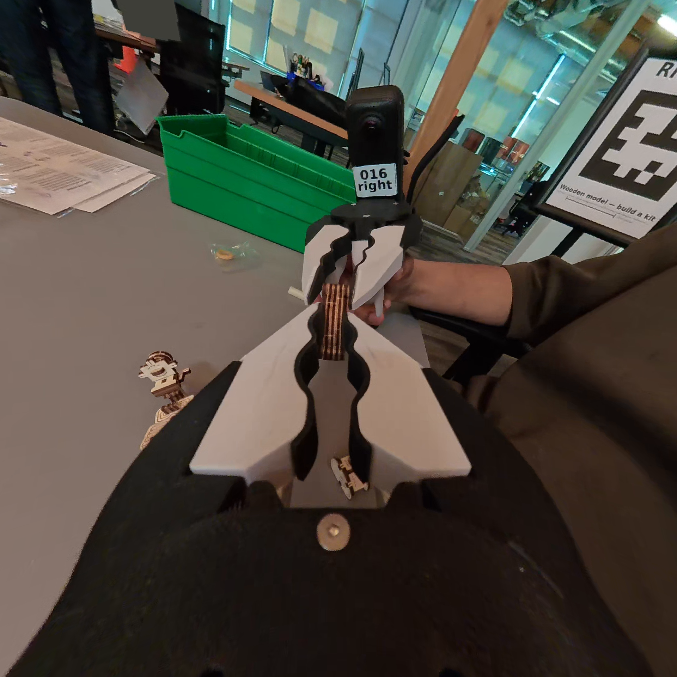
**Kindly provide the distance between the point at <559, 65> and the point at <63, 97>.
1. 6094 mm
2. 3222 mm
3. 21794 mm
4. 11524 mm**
1

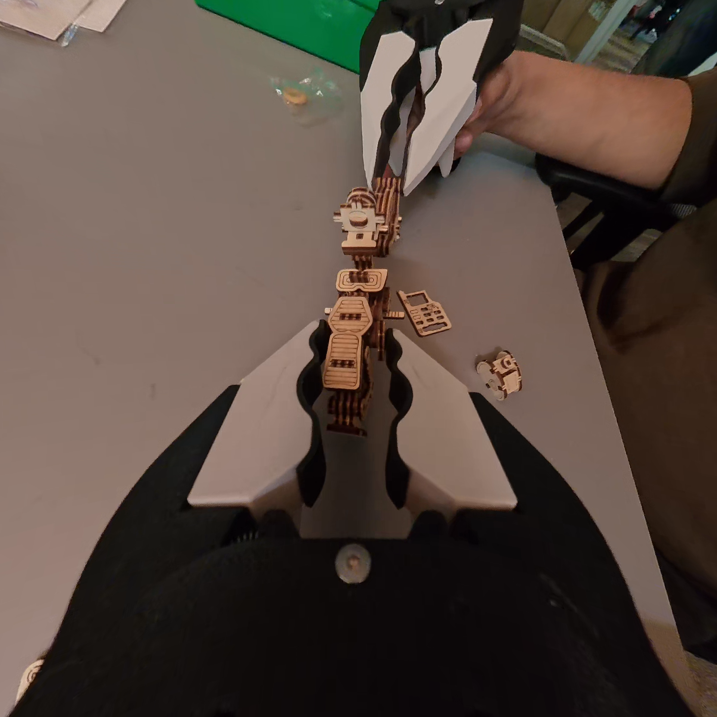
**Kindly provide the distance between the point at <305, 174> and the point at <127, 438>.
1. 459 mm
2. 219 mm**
2

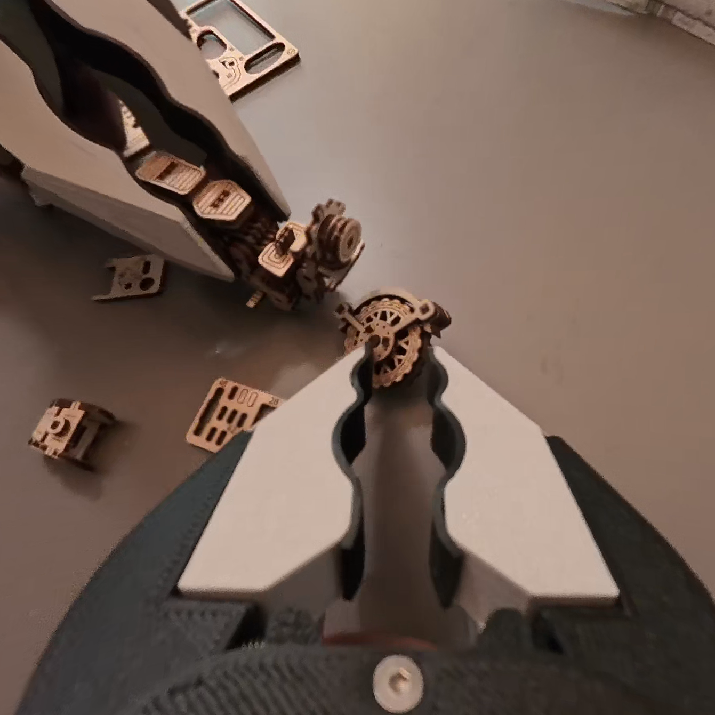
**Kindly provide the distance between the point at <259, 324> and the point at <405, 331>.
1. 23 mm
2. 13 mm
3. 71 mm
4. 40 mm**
3

